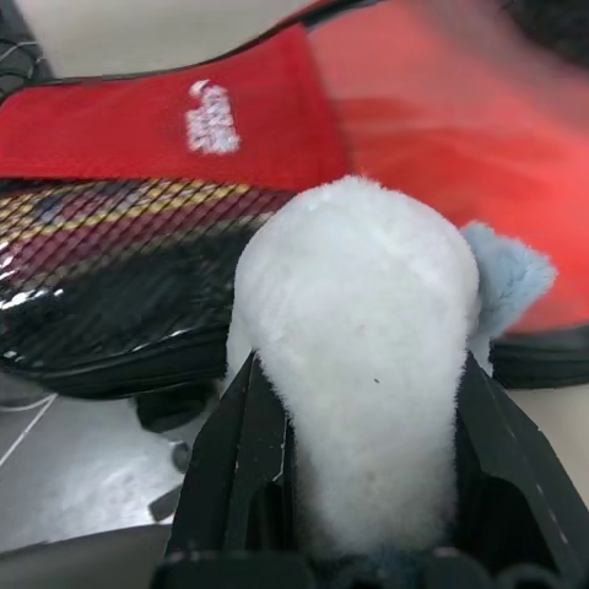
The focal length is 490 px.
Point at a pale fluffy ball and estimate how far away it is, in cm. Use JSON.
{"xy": [354, 333], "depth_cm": 6.8}
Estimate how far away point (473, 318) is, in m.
0.084
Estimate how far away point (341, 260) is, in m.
0.072
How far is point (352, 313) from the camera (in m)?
0.069
